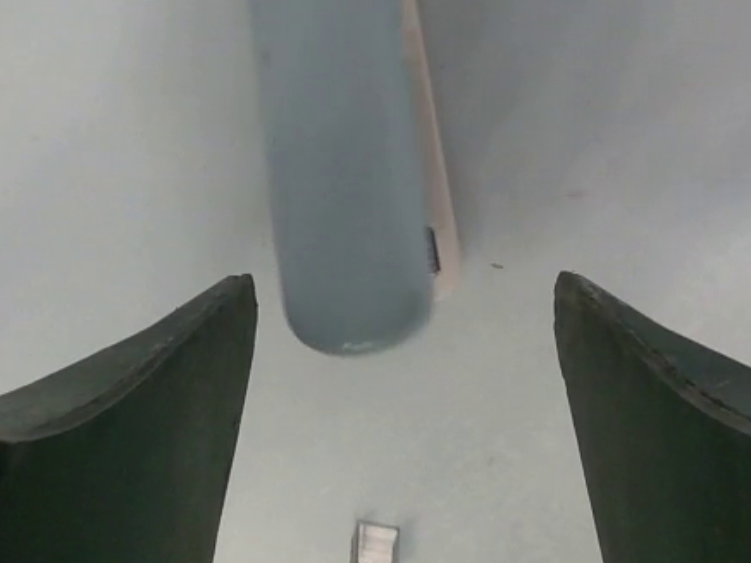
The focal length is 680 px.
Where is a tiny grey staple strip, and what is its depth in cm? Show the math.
Location: (374, 548)
Edge pixels: (353, 550), (397, 557)
Size in the image = sqrt((397 - 353)^2 + (557 - 550)^2) = 45 px
Real size: about 1.3 cm
Distance from the camera = focal length * real size / size in the image = 680 * 1.3 / 45 = 19.6 cm
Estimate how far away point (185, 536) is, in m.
0.101
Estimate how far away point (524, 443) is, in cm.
18.1
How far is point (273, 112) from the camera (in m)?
0.131
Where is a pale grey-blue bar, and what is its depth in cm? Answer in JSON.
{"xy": [341, 190], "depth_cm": 12.8}
